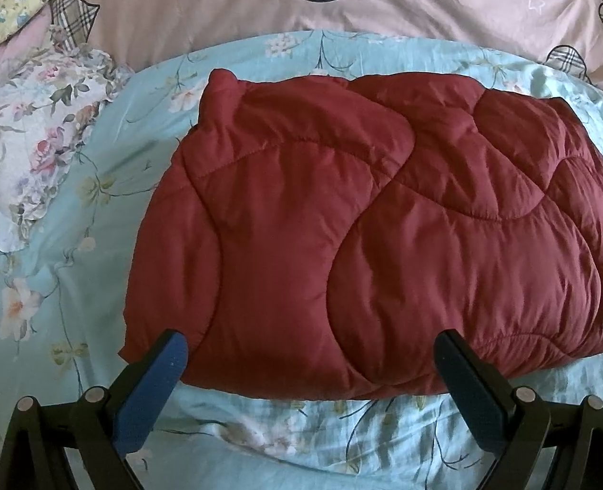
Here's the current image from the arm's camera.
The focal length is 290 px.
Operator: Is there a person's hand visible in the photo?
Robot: No, none is visible.
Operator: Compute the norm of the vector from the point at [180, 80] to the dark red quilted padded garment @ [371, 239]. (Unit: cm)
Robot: 46.8
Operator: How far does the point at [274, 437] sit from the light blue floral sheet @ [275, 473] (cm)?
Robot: 3.1
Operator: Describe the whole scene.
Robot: A dark red quilted item with curved stitching lies on a light blue sheet printed with flowers. Pink fabric runs along the top, and a white floral ruffled cloth is at the upper left. Two dark gripper fingers with blue inner pads reach in from the bottom corners.
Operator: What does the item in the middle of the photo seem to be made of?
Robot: Padded, stitched fabric
